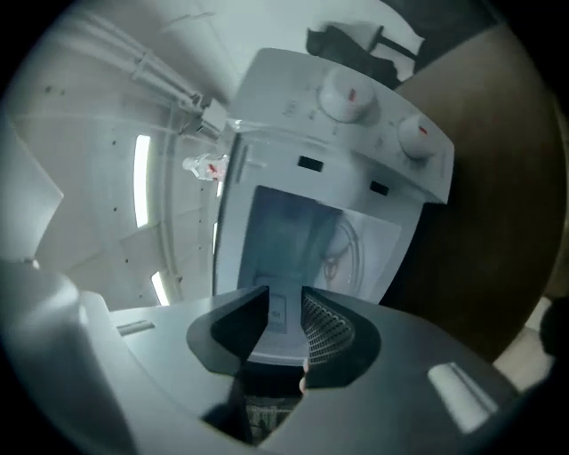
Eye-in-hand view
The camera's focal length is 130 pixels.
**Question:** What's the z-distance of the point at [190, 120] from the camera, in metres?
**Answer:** ~2.036 m

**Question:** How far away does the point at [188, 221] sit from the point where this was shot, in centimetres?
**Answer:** ~354.1 cm

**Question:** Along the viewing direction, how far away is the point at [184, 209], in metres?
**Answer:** ~3.245 m

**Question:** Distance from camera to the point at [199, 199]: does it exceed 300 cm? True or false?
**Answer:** True

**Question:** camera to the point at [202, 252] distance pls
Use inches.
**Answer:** ~182.2 in

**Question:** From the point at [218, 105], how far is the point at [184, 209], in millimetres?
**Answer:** ~2803 mm

